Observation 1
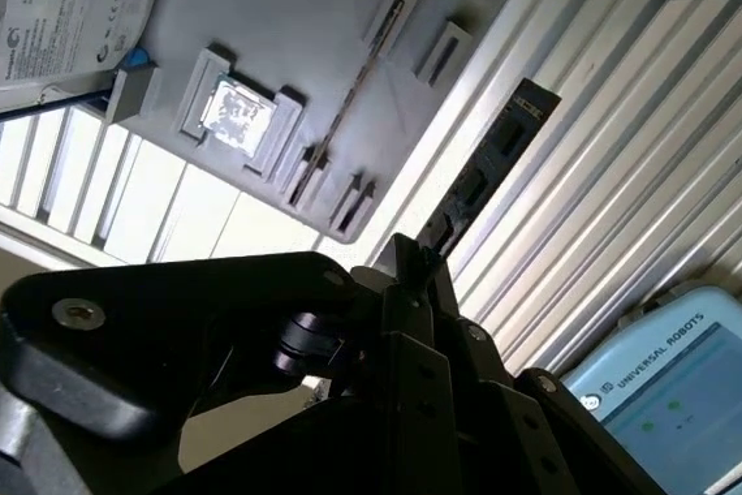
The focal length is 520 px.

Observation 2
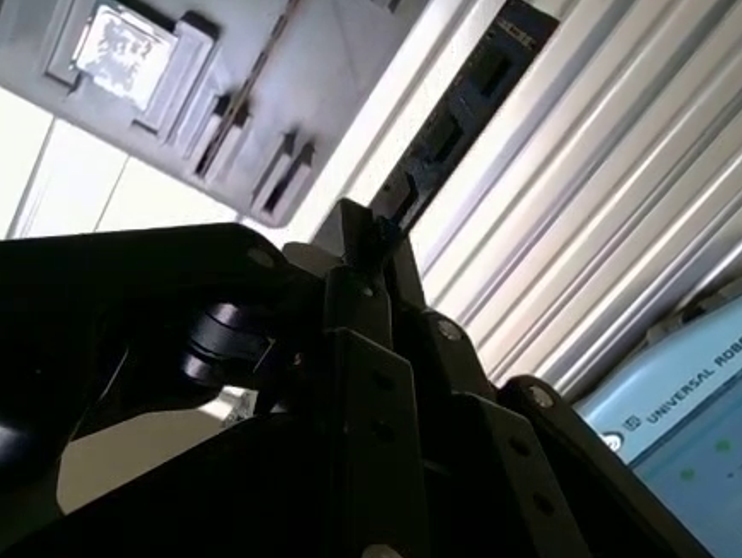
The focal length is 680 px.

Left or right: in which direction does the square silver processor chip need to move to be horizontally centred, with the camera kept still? right
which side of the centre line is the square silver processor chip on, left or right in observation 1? left
